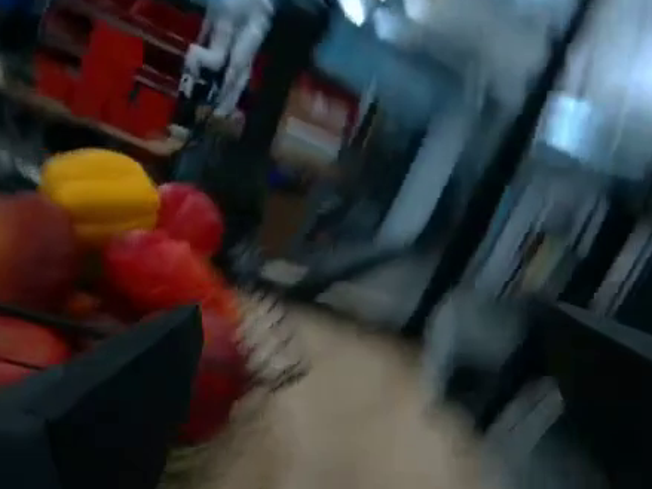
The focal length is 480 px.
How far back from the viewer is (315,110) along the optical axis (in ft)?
8.015

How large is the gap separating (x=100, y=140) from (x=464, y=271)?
2094mm

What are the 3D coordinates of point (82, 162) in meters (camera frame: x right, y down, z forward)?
(-0.183, -0.061, 0.364)

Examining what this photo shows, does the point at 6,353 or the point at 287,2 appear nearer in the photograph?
the point at 6,353

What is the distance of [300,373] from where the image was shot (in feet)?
1.773

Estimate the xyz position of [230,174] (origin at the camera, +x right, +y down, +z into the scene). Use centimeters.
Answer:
(-14.0, -10.3, 71.3)

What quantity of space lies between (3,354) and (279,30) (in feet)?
1.811

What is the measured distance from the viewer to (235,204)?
2.379ft

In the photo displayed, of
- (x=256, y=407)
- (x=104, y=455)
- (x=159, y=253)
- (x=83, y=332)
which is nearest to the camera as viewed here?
(x=104, y=455)

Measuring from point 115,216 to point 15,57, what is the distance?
3832 mm

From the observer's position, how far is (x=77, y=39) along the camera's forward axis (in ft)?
11.275

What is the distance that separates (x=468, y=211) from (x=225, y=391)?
0.599 meters

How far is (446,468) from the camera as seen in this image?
470 millimetres

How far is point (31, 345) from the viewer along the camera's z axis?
0.264m

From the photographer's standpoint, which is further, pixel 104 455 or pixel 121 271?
pixel 121 271

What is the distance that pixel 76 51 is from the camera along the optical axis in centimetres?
345.6

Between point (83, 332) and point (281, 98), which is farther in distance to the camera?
point (281, 98)

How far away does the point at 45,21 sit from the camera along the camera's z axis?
3.355m

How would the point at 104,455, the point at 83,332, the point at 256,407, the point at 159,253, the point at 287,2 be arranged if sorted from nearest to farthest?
the point at 104,455, the point at 83,332, the point at 159,253, the point at 256,407, the point at 287,2

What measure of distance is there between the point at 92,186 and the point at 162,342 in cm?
30.9

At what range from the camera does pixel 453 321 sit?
0.818 metres

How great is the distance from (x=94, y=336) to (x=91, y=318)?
0.035 metres

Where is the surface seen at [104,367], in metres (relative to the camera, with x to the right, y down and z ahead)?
(-0.033, 0.018, 0.072)
